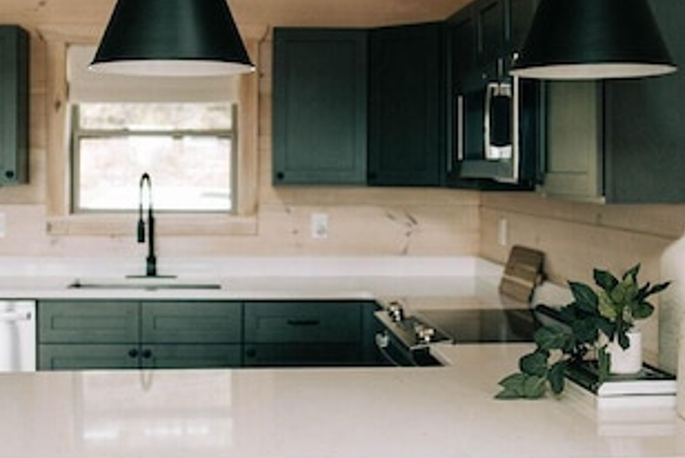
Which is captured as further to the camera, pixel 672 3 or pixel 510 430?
pixel 672 3

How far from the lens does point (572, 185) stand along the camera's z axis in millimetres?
2683

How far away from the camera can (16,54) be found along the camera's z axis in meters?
4.25

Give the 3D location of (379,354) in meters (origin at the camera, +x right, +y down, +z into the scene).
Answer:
(0.15, 0.51, 4.07)

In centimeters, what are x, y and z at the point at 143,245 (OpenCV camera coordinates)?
(-97, 8, 472)

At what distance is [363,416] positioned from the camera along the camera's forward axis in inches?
82.2

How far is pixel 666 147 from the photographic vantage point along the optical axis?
2.46 meters

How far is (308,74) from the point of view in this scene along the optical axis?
14.6 ft

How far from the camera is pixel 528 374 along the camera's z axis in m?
2.26

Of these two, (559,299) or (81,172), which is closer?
(559,299)

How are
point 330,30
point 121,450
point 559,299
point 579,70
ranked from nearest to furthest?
point 121,450
point 579,70
point 559,299
point 330,30

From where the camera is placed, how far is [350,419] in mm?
2068

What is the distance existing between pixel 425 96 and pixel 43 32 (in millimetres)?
1862

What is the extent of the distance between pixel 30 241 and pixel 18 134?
585mm

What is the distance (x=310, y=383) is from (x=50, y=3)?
295cm

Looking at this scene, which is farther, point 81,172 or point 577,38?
point 81,172

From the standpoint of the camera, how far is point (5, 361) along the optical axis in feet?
13.5

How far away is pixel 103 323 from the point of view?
4130 millimetres

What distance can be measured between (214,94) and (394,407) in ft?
9.38

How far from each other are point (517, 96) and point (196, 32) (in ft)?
4.62

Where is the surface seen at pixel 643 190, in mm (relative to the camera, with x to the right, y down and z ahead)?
(734, -98, 2452)

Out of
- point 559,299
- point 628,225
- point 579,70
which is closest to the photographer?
point 579,70

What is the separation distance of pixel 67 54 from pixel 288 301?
5.38ft
